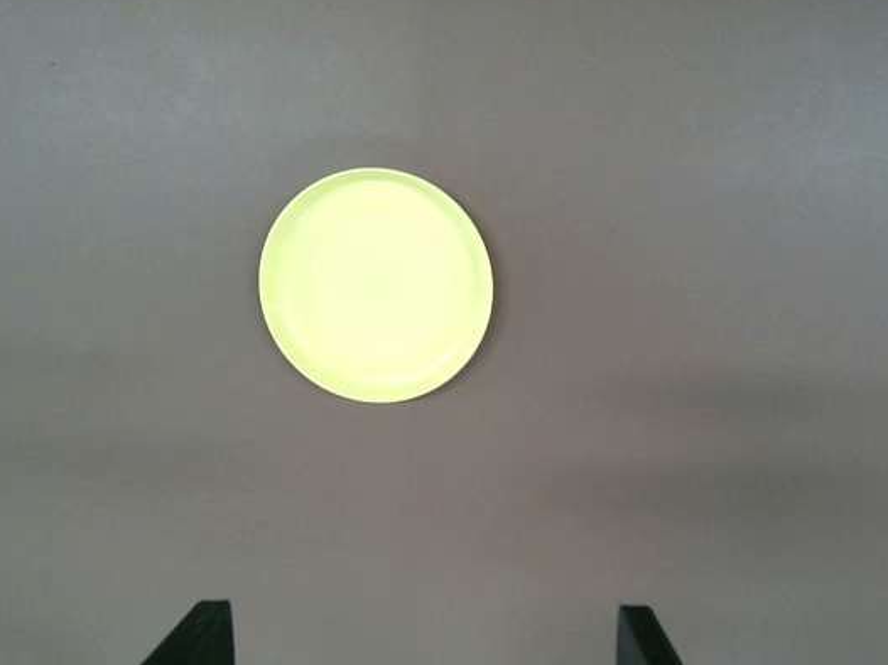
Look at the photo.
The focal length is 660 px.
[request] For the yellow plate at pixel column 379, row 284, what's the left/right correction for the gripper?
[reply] That's 6.4 centimeters left.
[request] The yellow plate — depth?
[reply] 53.1 centimeters from the camera.
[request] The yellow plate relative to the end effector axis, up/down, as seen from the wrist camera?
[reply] About 9.7 centimeters up.
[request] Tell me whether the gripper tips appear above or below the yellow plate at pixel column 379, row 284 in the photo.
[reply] The gripper tips appear below the yellow plate at pixel column 379, row 284 in the photo.
